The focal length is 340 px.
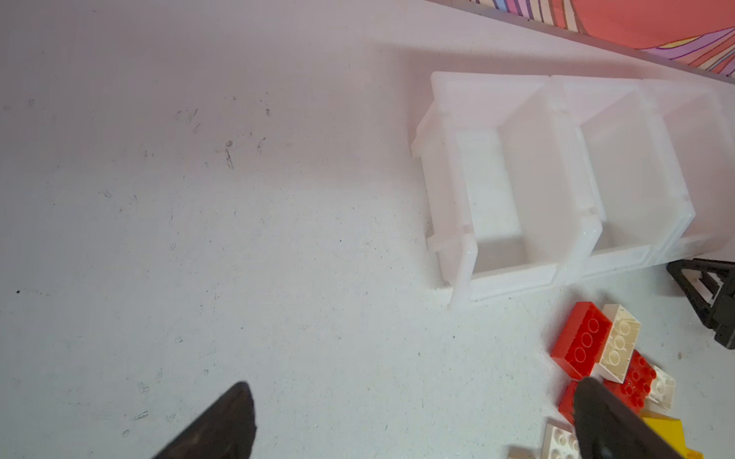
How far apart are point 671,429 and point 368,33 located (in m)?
0.480

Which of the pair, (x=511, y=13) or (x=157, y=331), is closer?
(x=157, y=331)

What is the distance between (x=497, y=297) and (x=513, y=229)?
82 millimetres

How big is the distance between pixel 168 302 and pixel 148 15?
235 mm

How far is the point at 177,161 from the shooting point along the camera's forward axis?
0.966 feet

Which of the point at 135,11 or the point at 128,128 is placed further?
the point at 135,11

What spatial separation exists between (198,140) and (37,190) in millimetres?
108

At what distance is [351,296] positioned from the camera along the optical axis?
298 millimetres

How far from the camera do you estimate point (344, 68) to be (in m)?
0.340

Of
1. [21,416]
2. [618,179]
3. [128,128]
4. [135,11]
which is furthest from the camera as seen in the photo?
[618,179]

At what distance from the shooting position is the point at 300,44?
33.6 cm

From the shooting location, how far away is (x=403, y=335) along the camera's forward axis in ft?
0.980

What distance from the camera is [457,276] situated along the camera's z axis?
0.845 feet

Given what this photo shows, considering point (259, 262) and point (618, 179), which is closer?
point (259, 262)

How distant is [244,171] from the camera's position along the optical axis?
11.90 inches

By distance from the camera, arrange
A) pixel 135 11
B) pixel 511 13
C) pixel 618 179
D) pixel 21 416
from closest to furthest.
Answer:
1. pixel 21 416
2. pixel 135 11
3. pixel 618 179
4. pixel 511 13

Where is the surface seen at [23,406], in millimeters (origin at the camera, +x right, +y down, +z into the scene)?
(-216, 104, 250)

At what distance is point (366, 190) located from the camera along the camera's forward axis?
318 mm

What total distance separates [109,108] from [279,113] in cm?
12.7

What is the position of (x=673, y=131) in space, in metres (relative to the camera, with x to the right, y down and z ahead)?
(0.393, -0.117, 0.378)

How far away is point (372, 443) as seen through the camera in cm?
27.8

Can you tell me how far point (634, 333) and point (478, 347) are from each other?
17.3 centimetres

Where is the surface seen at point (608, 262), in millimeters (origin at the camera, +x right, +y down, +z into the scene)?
(240, 31, 308)
